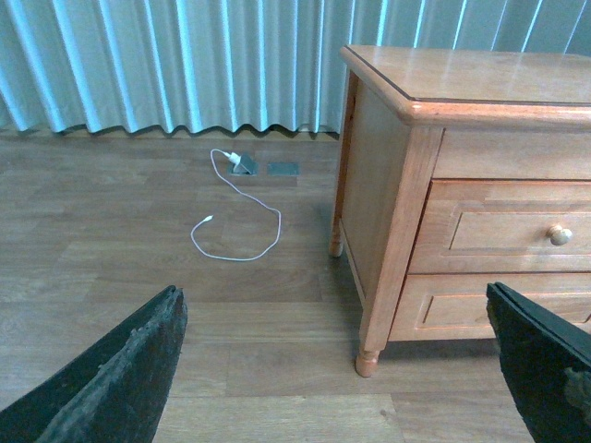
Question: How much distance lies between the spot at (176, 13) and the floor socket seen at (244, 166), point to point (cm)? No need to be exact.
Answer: About 65 cm

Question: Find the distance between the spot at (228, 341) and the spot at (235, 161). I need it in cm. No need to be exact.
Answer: About 86 cm

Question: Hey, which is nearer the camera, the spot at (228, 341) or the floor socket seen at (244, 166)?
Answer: The spot at (228, 341)

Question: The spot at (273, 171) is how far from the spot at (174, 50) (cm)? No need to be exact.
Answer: About 66 cm

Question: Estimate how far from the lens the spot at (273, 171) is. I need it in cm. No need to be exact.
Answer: About 145 cm

